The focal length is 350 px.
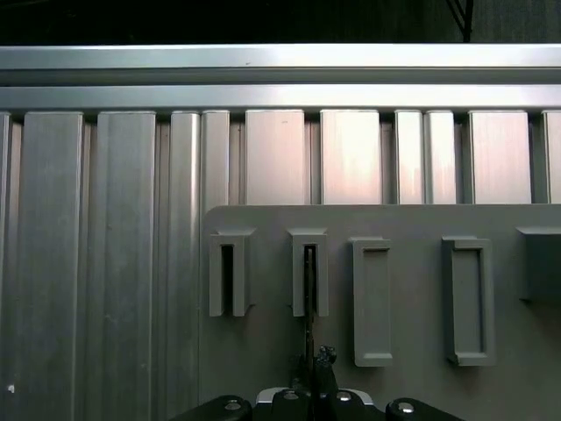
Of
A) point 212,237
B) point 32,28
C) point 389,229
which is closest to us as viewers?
point 212,237

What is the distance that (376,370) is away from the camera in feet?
0.560

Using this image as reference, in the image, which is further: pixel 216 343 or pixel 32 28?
pixel 32 28

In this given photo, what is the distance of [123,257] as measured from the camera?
0.179 meters

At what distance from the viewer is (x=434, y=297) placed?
17.2 cm

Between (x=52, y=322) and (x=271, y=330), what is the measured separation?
0.372 ft

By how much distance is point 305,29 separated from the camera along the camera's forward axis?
101.6 cm

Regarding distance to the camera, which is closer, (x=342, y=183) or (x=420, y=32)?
(x=342, y=183)

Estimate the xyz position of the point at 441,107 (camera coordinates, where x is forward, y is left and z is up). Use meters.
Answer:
(0.183, -0.086, 0.057)

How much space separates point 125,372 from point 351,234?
0.442 ft

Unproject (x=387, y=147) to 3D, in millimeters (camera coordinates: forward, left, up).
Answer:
(184, -58, 36)

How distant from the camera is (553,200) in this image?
180mm

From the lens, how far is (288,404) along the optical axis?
0.324 feet

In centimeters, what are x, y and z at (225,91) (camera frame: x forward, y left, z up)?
(18.4, 2.8, 6.5)

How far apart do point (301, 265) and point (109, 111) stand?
0.131 meters

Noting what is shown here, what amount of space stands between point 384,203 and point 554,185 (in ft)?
0.297

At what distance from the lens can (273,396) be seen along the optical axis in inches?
4.15

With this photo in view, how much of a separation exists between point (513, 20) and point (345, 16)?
0.507m

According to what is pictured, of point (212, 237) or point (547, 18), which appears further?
point (547, 18)

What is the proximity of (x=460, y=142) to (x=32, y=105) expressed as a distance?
0.231 m

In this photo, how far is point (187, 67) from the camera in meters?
0.184

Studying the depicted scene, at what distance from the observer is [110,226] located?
0.590ft

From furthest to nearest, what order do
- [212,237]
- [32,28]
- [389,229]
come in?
[32,28] > [389,229] > [212,237]
